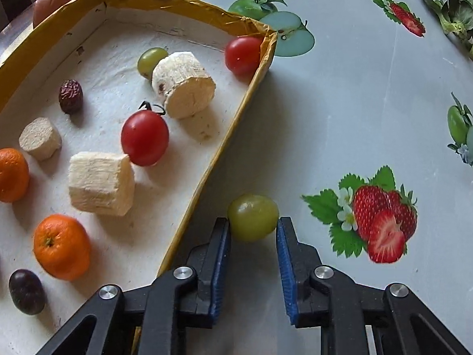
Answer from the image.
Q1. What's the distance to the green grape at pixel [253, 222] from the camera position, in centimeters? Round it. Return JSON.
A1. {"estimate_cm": 11}

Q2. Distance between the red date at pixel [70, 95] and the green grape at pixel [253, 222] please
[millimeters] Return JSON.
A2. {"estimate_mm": 144}

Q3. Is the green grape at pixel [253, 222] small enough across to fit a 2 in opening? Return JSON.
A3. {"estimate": true}

